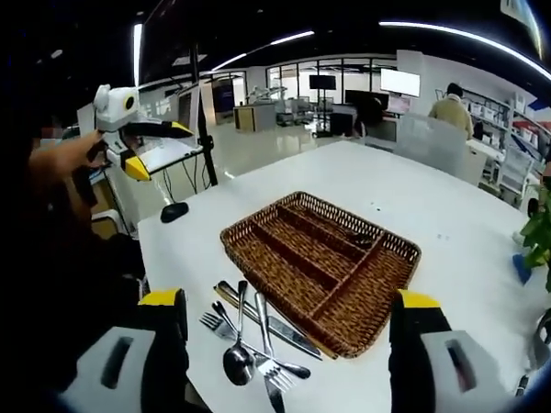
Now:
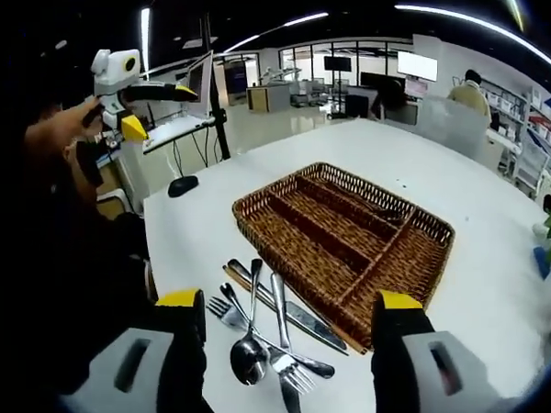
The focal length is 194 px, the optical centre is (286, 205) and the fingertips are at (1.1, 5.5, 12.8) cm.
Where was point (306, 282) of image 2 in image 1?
[283, 300]
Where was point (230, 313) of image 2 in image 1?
[222, 326]
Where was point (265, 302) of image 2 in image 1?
[250, 317]
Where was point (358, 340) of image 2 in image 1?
[329, 347]
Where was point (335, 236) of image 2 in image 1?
[308, 260]
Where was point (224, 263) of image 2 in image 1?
[215, 284]
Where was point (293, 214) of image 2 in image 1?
[273, 241]
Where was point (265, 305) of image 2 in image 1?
[251, 319]
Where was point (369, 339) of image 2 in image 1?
[338, 345]
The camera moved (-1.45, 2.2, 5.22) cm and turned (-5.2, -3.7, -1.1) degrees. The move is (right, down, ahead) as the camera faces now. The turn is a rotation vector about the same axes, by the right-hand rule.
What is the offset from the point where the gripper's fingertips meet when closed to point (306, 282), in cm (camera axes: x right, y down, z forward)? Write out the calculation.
Same point in image 1: (283, 300)
Lens distortion: too large to triangulate
Depth by eye ≈ 23.3 cm
Right of the camera ≈ 2.5 cm
Down from the camera ≈ 9.8 cm
Offset = (right, down, depth) - fingertips = (2.5, 9.8, 23.3) - (1.1, 5.5, 12.8) = (1.4, 4.3, 10.5) cm
If I closed now, would that point be between the fingertips? no
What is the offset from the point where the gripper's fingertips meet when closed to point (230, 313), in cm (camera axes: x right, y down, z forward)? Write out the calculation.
Same point in image 1: (222, 326)
Lens distortion: too large to triangulate
Depth by eye ≈ 23.8 cm
Right of the camera ≈ -8.0 cm
Down from the camera ≈ 15.4 cm
Offset = (right, down, depth) - fingertips = (-8.0, 15.4, 23.8) - (1.1, 5.5, 12.8) = (-9.1, 9.9, 11.0) cm
If I closed now, would that point be between the fingertips? no
